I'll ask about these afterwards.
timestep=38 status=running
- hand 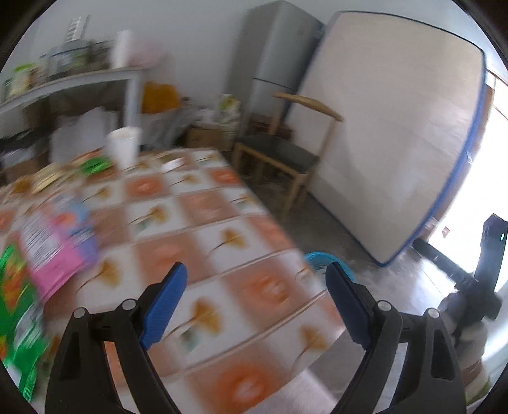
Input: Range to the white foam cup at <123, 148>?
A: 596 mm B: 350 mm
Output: B
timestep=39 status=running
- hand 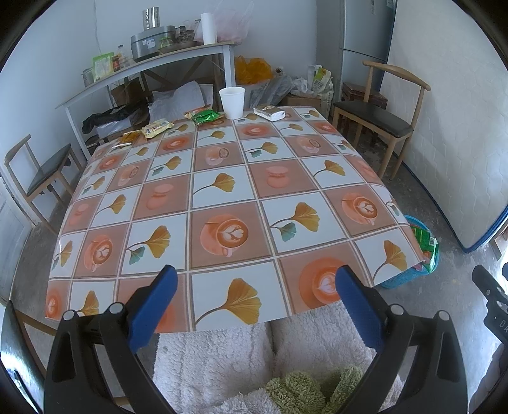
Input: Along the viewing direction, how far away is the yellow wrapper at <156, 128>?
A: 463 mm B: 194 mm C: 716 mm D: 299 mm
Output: A
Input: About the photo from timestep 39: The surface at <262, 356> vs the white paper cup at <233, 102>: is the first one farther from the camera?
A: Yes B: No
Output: B
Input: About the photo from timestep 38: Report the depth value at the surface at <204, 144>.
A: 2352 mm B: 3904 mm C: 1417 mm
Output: C
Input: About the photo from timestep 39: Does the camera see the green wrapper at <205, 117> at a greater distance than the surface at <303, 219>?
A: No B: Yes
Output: B
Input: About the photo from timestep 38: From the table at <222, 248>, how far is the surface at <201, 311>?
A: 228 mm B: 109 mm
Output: B
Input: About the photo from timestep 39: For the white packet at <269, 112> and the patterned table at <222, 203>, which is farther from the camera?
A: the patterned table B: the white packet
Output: B
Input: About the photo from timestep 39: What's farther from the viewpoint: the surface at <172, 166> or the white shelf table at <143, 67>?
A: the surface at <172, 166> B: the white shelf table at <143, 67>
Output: B
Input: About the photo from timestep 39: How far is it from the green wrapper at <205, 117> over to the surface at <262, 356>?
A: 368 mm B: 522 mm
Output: B
